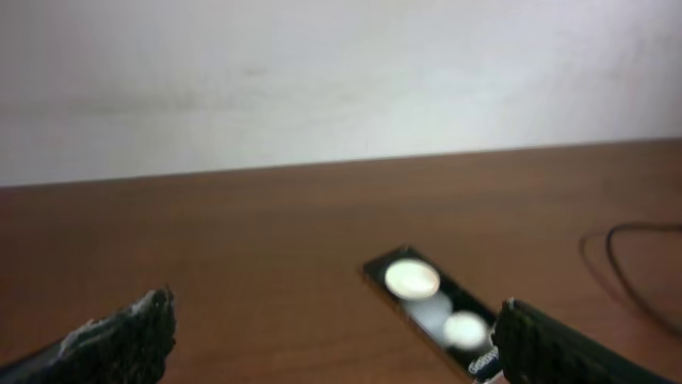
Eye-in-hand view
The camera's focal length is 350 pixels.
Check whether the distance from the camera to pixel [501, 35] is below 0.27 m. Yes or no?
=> no
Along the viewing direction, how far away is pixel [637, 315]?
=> Estimated at 32.5 cm.
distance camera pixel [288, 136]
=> Its depth is about 60.2 cm.
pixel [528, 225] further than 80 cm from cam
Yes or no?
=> no
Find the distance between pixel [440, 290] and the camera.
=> Maybe 35.5 cm.
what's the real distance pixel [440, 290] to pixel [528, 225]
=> Around 18.8 cm, point to point.
